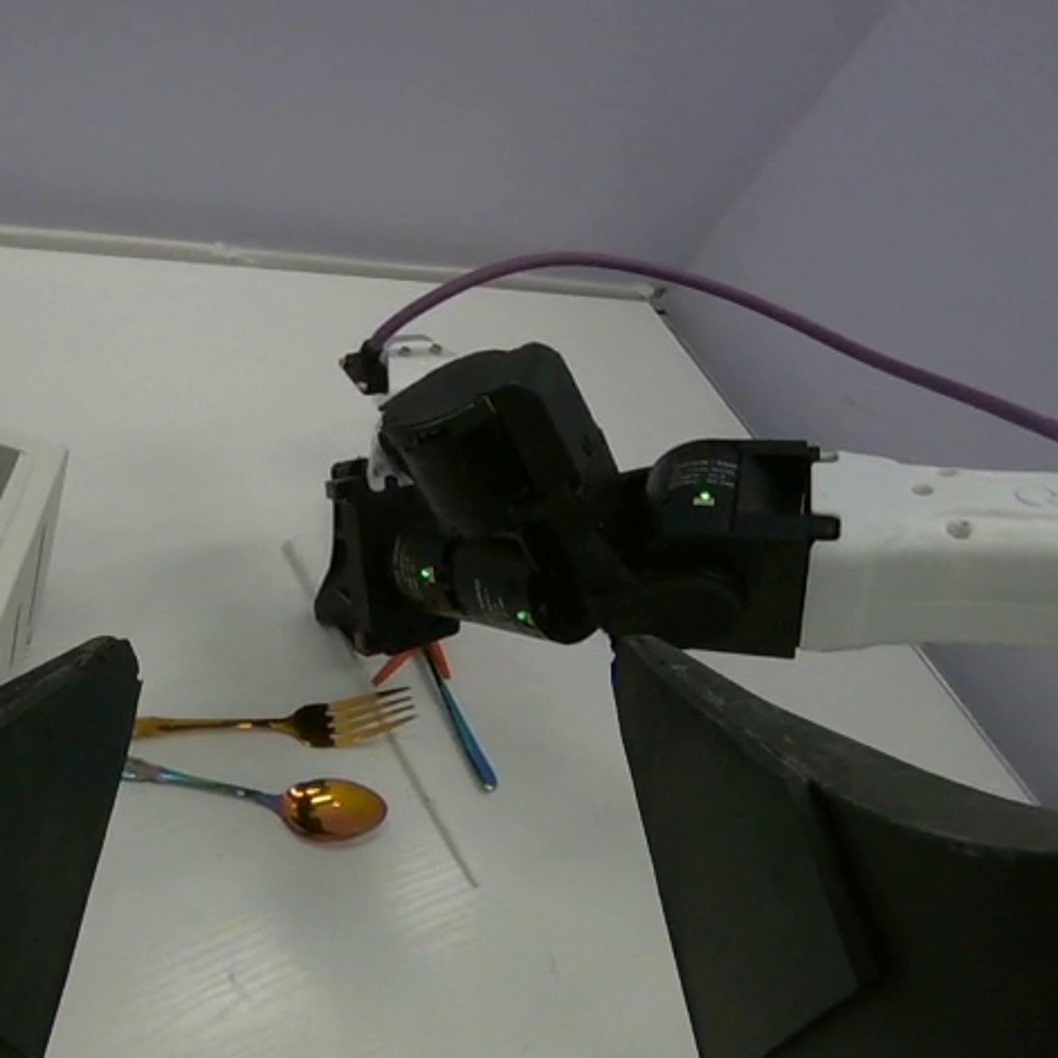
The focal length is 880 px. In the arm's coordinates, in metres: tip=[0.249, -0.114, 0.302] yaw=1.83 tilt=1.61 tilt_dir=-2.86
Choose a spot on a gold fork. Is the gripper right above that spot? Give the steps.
Gold fork: pixel (353, 719)
Spot straight below the gripper: (109, 1038)
Offset right in the picture ≈ 0.098 m
Offset up in the picture ≈ 0.170 m
Picture right, in the arm's axes = (cos(yaw), sin(yaw)) = (cos(1.83), sin(1.83)) = (-0.256, 0.967)
Picture up, in the arm's axes = (-sin(yaw), cos(yaw)) = (-0.967, -0.256)
Move = offset right × picture right + offset up × picture up = 0.098 × (-0.256, 0.967) + 0.170 × (-0.967, -0.256) = (-0.189, 0.051) m
New position = tip + move = (0.249, -0.114) + (-0.189, 0.051) = (0.060, -0.063) m
Length of the move = √((-0.189)² + 0.051²) = 0.196 m
Lined up (within 0.02 m)? 0.196 ≥ 0.02, so no
